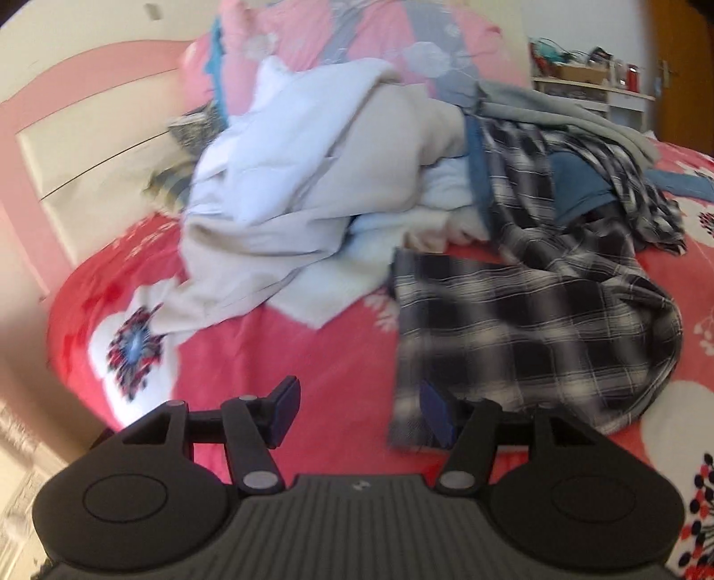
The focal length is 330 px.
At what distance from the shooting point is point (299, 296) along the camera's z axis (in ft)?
1.072

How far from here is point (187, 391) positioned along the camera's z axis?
266 mm

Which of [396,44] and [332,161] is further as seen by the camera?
[396,44]

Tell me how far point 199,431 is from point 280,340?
20.8 cm

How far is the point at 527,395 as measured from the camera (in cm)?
19.4

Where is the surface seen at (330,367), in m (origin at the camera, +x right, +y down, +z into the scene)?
(-0.022, 0.049, 0.257)

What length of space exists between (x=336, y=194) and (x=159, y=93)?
79.1cm

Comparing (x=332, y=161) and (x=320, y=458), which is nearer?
(x=320, y=458)

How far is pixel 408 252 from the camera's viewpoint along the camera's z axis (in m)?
0.318

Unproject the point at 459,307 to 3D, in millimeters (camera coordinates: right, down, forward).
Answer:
(82, 1, 265)

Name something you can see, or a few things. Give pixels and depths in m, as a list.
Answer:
- black-and-white plaid shirt [535,338]: 0.225 m

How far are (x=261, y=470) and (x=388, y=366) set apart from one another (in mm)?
191

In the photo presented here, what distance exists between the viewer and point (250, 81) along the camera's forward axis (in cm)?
59.7

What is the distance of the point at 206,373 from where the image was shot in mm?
278

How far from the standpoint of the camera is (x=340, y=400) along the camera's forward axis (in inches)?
9.17

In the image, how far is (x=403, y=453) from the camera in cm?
19.1

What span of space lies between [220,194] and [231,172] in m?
0.050

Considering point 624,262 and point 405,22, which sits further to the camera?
point 405,22
